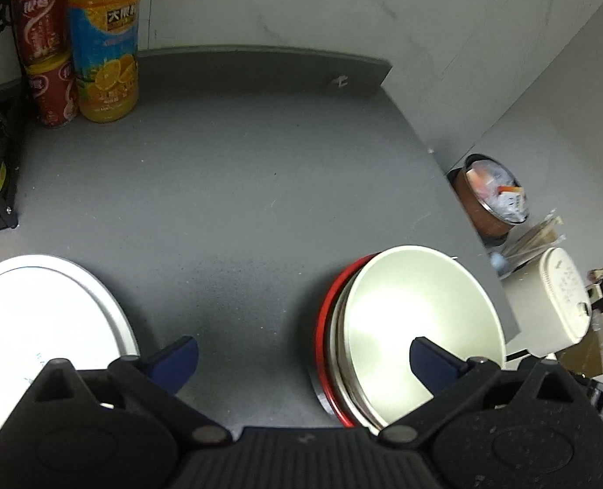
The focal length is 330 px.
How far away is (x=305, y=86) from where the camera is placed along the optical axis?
47.2cm

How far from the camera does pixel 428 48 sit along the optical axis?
510mm

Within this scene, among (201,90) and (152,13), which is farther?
(201,90)

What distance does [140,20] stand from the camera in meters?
0.30

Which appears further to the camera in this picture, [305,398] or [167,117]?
[167,117]

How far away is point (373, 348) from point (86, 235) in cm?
29.3

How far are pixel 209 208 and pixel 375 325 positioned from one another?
0.648ft

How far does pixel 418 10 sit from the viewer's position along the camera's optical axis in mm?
418

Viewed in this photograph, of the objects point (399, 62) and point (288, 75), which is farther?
point (399, 62)

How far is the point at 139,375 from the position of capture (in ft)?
0.27

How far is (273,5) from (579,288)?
2.541ft

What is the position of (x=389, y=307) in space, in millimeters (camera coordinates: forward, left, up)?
(275, -77, -55)

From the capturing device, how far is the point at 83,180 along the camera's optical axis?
0.953 ft

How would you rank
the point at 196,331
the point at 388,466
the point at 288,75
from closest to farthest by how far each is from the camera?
the point at 388,466
the point at 196,331
the point at 288,75

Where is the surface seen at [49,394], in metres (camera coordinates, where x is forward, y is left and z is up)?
(0.065, 0.073, -0.042)

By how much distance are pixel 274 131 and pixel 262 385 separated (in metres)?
0.30

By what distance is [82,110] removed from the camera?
309mm

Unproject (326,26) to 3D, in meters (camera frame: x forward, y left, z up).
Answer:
(0.416, -0.037, 0.335)

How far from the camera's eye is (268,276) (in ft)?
1.01

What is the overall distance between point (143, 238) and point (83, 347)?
11.9cm

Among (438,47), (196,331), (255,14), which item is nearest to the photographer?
(196,331)

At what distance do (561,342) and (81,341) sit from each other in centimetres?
73.5

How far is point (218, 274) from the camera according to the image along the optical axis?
0.961 ft
